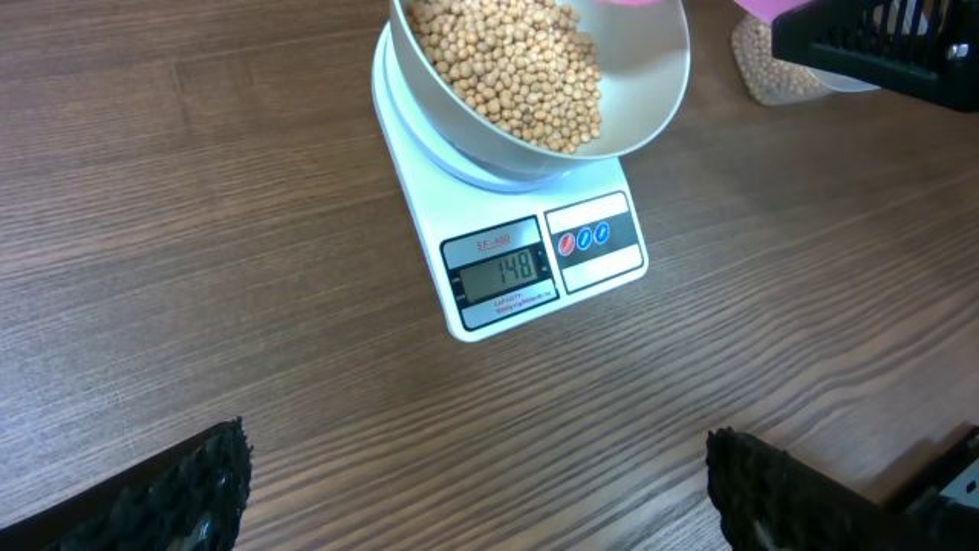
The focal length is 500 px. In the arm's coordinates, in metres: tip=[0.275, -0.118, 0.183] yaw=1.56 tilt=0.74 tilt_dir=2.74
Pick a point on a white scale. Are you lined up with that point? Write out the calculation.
White scale: at (536, 250)
Spot straight below the gripper: (373, 407)
Gap right in the image ≈ 0.092 m
Gap up in the image ≈ 0.095 m
Image right, in the arm's axes = (cos(yaw), sin(yaw)) = (cos(1.56), sin(1.56)) = (0.011, 1.000)
Image up, in the arm's axes = (-sin(yaw), cos(yaw)) = (-1.000, 0.011)
Move = gap right × image right + gap up × image up = 0.092 × (0.011, 1.000) + 0.095 × (-1.000, 0.011) = (-0.094, 0.093) m
Goal = tip + move = (0.275, -0.118) + (-0.094, 0.093) = (0.181, -0.025) m
Length of the move = √((-0.094)² + 0.093²) = 0.132 m
Lined up (within 0.02 m)? 0.132 ≥ 0.02, so no
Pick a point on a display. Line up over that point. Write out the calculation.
Display: at (505, 273)
Spot straight below the gripper: (373, 407)
Gap right in the image ≈ 0.072 m
Gap up in the image ≈ 0.079 m
Image right, in the arm's axes = (cos(yaw), sin(yaw)) = (cos(1.56), sin(1.56)) = (0.011, 1.000)
Image up, in the arm's axes = (-sin(yaw), cos(yaw)) = (-1.000, 0.011)
Move = gap right × image right + gap up × image up = 0.072 × (0.011, 1.000) + 0.079 × (-1.000, 0.011) = (-0.078, 0.073) m
Goal = tip + move = (0.275, -0.118) + (-0.078, 0.073) = (0.197, -0.045) m
Length of the move = √((-0.078)² + 0.073²) = 0.107 m
Already lined up (within 0.02 m)? 0.107 ≥ 0.02, so no
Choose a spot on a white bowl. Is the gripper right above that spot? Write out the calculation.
White bowl: at (640, 35)
Spot straight below the gripper: (373, 407)
Gap right in the image ≈ 0.136 m
Gap up in the image ≈ 0.218 m
Image right, in the arm's axes = (cos(yaw), sin(yaw)) = (cos(1.56), sin(1.56)) = (0.011, 1.000)
Image up, in the arm's axes = (-sin(yaw), cos(yaw)) = (-1.000, 0.011)
Move = gap right × image right + gap up × image up = 0.136 × (0.011, 1.000) + 0.218 × (-1.000, 0.011) = (-0.217, 0.138) m
Goal = tip + move = (0.275, -0.118) + (-0.217, 0.138) = (0.058, 0.020) m
Length of the move = √((-0.217)² + 0.138²) = 0.257 m
Lined up (within 0.02 m)? 0.257 ≥ 0.02, so no
